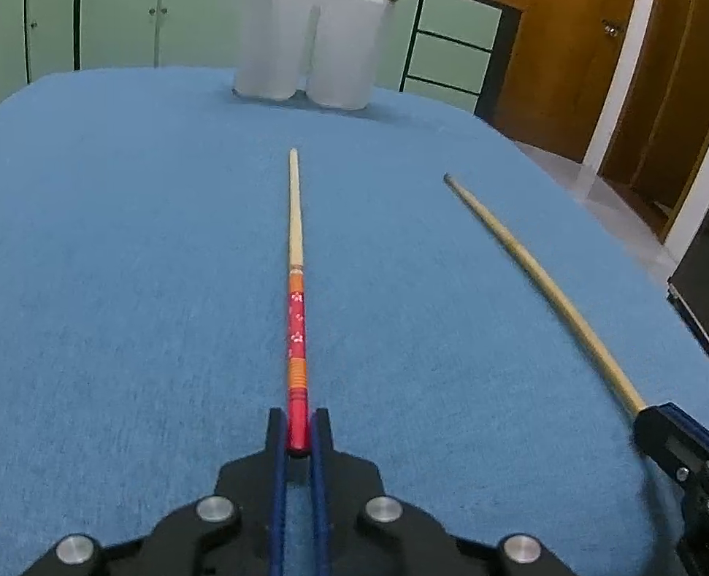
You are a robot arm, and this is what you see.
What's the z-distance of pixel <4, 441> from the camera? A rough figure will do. about 0.10 meters
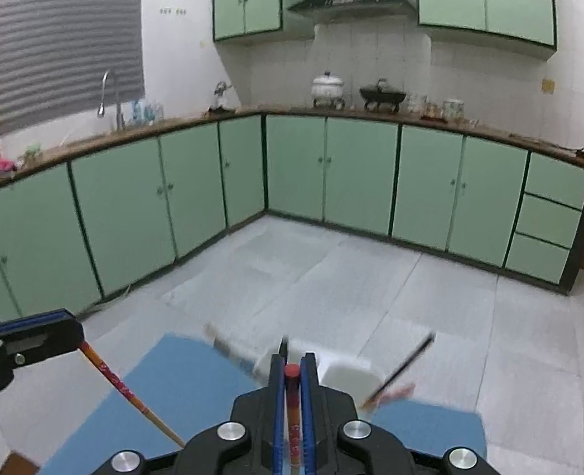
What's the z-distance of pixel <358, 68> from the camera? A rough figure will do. about 2.29 meters
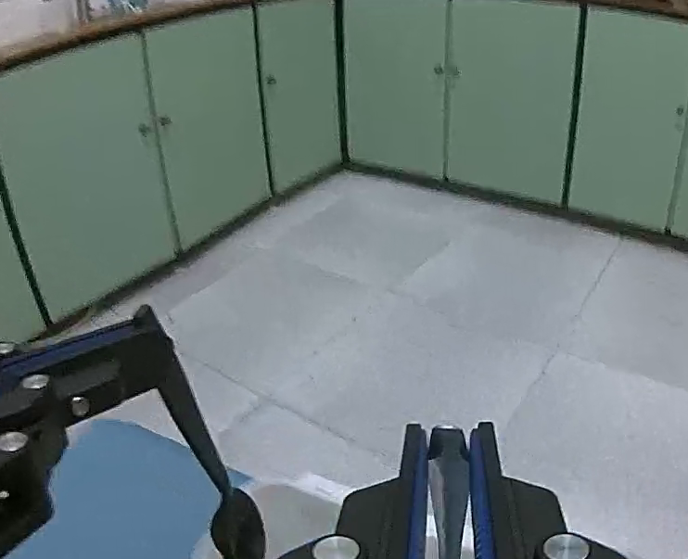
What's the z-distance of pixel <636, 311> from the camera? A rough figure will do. about 1.39 meters
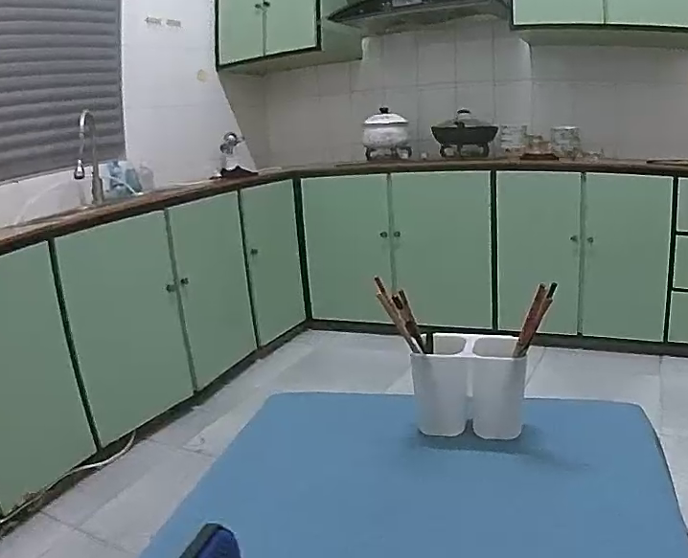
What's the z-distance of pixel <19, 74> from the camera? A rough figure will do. about 1.95 meters
